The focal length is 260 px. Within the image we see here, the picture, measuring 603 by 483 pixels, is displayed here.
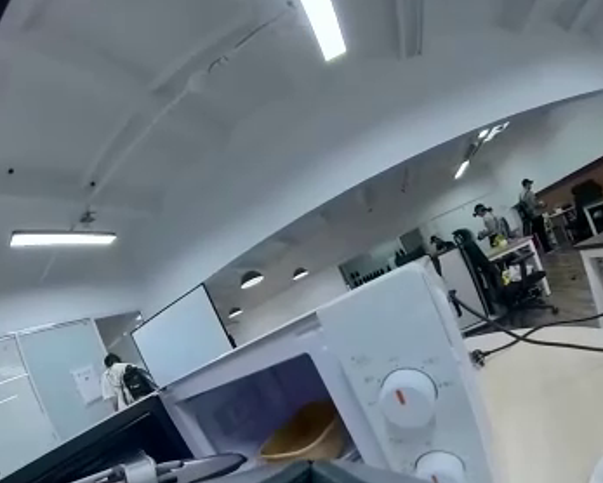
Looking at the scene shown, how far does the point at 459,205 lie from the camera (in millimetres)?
3998

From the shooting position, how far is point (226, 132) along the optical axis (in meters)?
3.332

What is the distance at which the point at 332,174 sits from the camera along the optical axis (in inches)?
118.03

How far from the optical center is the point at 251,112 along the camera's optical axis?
3.211m

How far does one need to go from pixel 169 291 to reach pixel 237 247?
1309 mm

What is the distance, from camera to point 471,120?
8.570ft

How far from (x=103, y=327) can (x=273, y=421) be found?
4075 millimetres

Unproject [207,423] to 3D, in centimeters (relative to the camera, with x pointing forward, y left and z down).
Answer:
(35.7, 16.6, 29.3)

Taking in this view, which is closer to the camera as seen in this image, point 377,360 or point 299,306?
point 377,360

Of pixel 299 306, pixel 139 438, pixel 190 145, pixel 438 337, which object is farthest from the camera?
pixel 299 306

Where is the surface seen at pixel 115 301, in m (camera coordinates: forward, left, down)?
(3.459, 2.799, 0.736)

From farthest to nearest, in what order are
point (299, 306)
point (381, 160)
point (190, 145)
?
point (299, 306) → point (190, 145) → point (381, 160)

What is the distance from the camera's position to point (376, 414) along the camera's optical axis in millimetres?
158

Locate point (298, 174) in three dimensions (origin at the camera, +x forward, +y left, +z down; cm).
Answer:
(311.9, 4.2, -77.2)

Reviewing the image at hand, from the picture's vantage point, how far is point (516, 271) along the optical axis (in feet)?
8.262

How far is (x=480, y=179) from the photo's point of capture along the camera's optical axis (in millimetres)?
3963

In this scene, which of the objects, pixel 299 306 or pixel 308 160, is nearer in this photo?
pixel 308 160

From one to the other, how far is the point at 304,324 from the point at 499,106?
358.5cm

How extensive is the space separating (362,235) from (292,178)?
172.0cm

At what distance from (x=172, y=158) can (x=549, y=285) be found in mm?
5151

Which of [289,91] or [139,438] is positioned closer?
[139,438]

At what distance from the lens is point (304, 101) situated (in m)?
3.135

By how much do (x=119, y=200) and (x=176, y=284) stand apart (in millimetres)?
1379
